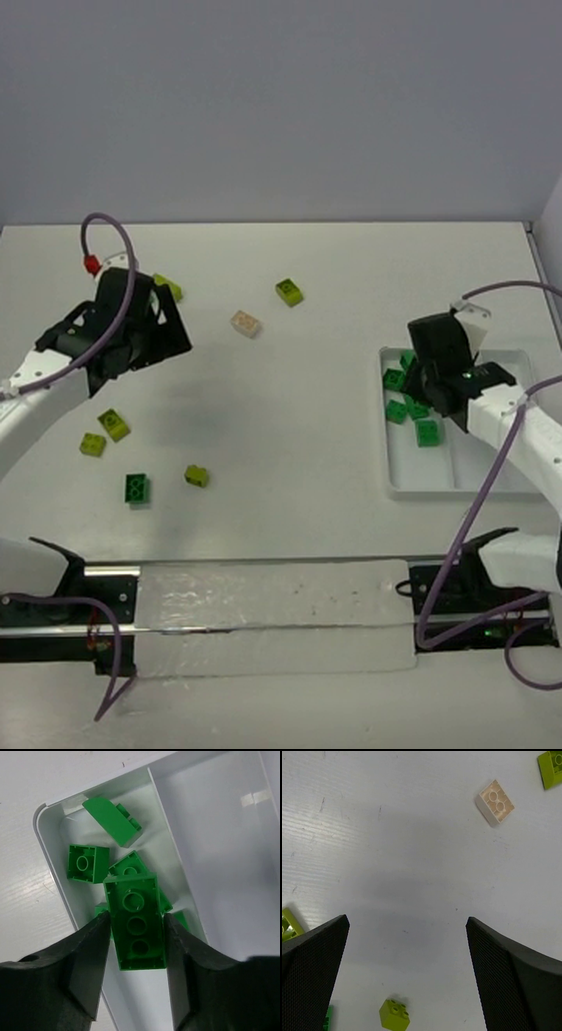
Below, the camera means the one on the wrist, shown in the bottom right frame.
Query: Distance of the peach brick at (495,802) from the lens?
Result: 29.1 cm
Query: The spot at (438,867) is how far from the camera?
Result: 30.2 cm
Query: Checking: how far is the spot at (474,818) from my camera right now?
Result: 30.7 cm
